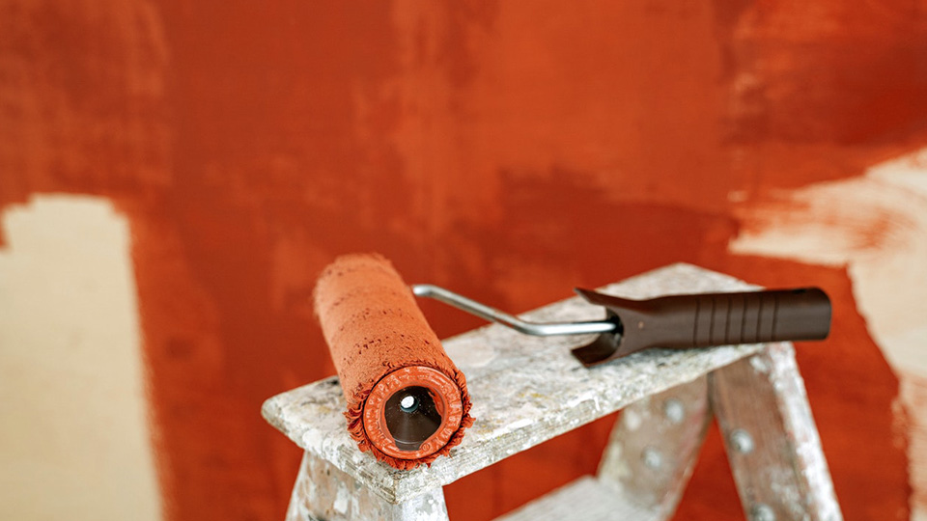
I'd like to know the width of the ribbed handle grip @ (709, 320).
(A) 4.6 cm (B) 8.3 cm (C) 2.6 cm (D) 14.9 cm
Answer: C
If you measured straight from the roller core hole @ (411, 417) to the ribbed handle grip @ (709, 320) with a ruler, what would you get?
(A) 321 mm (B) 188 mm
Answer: B
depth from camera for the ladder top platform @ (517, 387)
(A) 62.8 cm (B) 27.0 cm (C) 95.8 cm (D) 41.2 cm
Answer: A
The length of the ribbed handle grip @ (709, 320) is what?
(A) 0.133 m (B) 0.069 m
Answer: A
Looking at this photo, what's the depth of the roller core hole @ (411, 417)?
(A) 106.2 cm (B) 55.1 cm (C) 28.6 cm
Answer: B
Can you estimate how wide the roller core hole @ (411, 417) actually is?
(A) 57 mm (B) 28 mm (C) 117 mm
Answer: B
